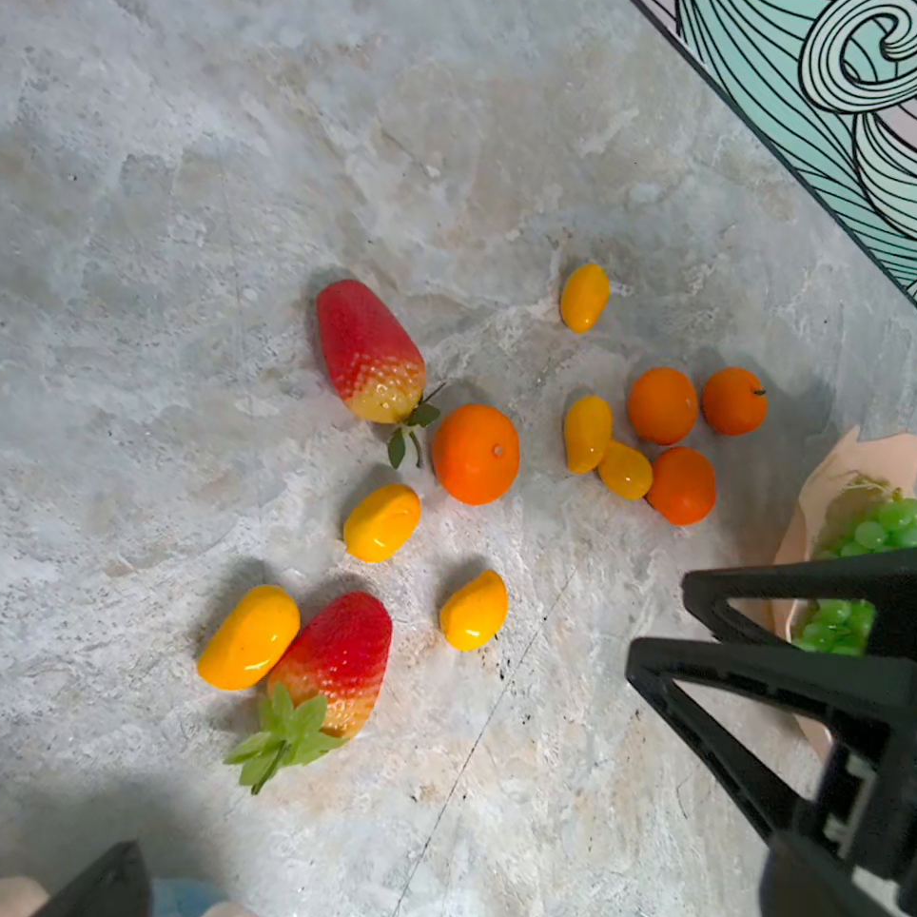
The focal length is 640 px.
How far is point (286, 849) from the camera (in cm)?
24.8
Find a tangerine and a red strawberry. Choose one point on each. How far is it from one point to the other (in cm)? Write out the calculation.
Tangerine: at (475, 439), depth: about 28.3 cm
Red strawberry: at (373, 360), depth: about 25.7 cm
Offset in the image plane: about 5.0 cm
Depth offset = 28.3 - 25.7 = 2.6 cm
Distance = sqrt(offset in the image plane^2 + depth offset^2) = sqrt(5.0^2 + 2.6^2) = 5.6 cm
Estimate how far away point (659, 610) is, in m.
0.384
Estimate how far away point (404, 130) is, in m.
0.317
